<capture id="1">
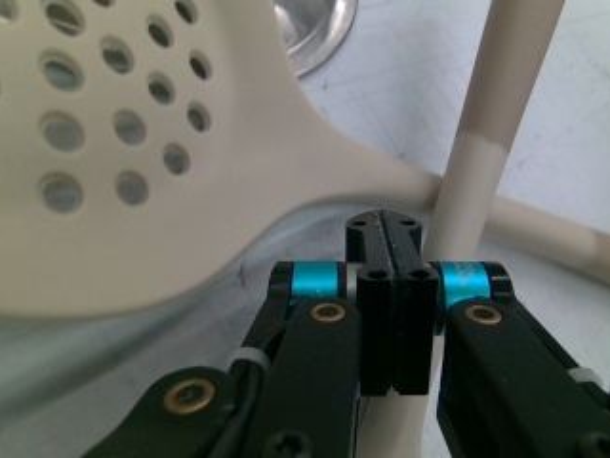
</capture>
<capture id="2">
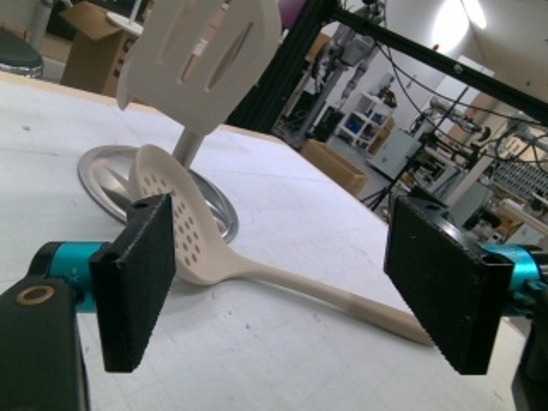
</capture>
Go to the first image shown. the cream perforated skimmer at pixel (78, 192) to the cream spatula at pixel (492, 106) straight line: 9.9 centimeters.
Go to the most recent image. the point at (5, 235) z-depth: 19.3 centimeters.
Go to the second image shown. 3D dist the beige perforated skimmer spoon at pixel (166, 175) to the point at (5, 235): 10.9 centimeters.
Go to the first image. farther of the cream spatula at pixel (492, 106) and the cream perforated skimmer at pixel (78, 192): The cream spatula.
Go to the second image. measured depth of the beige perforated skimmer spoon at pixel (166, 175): 26.7 centimeters.
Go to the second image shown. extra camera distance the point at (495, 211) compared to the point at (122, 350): 325.4 centimeters.
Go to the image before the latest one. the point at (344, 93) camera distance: 13.3 centimeters.
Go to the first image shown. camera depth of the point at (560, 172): 17.8 centimeters.
